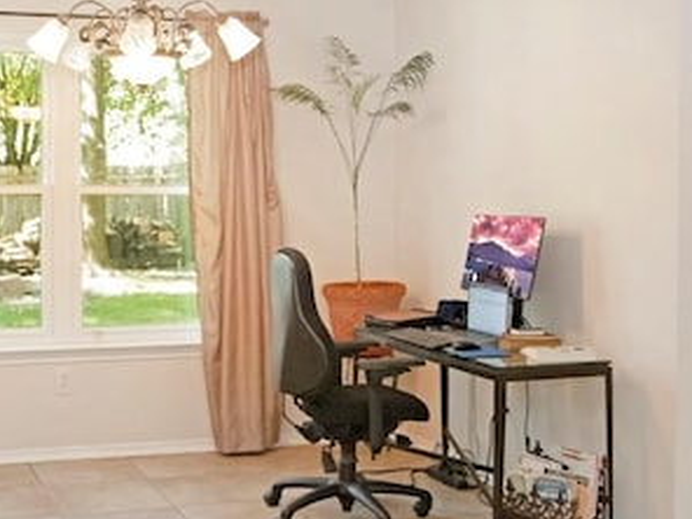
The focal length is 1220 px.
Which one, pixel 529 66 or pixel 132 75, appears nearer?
pixel 132 75

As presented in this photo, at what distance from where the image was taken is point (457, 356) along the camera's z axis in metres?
4.59

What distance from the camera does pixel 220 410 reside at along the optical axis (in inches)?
236

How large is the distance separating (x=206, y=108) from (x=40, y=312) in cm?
131

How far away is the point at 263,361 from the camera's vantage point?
19.9 feet

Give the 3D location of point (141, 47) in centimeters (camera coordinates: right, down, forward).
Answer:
(-73, -76, 432)

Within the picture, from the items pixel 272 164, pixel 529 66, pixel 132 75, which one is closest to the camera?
pixel 132 75

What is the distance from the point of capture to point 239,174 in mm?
6007

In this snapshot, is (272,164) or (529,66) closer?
(529,66)

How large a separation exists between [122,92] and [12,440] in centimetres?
180

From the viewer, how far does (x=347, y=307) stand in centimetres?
592

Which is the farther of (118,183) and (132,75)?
(118,183)

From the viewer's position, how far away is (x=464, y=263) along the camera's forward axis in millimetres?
5785

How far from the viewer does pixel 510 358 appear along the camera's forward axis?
455cm

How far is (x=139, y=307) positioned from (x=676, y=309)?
2.83 metres

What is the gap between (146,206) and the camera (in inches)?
243

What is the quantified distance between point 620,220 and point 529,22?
3.38 ft

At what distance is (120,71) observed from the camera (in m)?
4.49

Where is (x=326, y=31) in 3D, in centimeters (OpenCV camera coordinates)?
(-10, -118, 631)

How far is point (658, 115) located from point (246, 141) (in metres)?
2.22

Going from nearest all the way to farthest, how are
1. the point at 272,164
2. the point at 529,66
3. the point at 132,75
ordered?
the point at 132,75
the point at 529,66
the point at 272,164

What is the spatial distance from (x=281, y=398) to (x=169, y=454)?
624 mm

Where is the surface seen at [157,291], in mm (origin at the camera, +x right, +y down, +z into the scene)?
(-965, 163, 6220)
